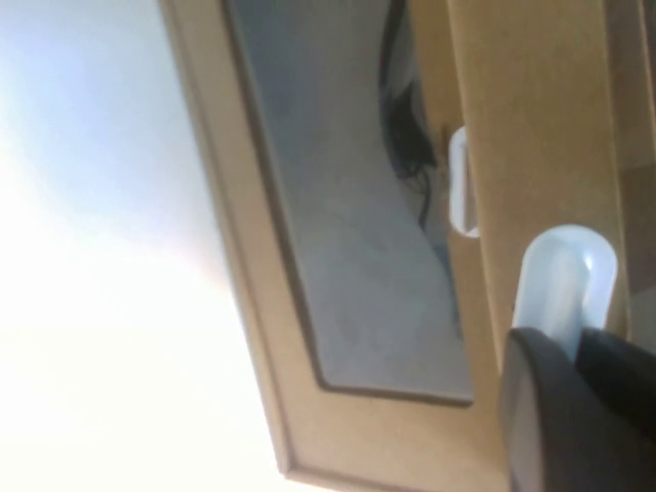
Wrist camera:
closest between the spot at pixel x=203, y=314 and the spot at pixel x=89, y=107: spot at pixel x=89, y=107
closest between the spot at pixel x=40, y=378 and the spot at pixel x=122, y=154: spot at pixel x=40, y=378
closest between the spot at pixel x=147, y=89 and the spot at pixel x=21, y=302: spot at pixel x=21, y=302
